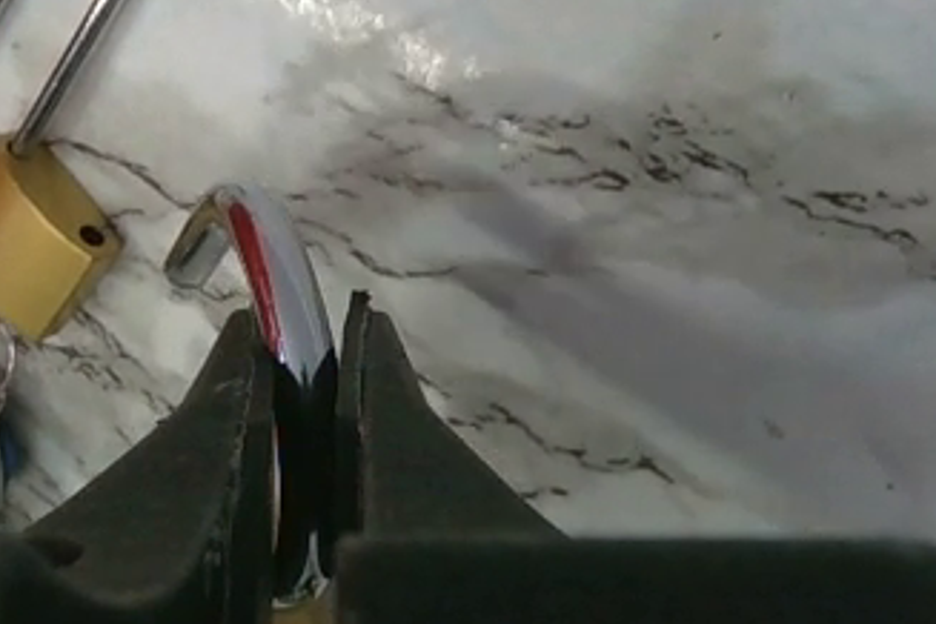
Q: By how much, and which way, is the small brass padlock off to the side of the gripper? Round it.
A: 2 inches left
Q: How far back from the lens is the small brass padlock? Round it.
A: 8 inches
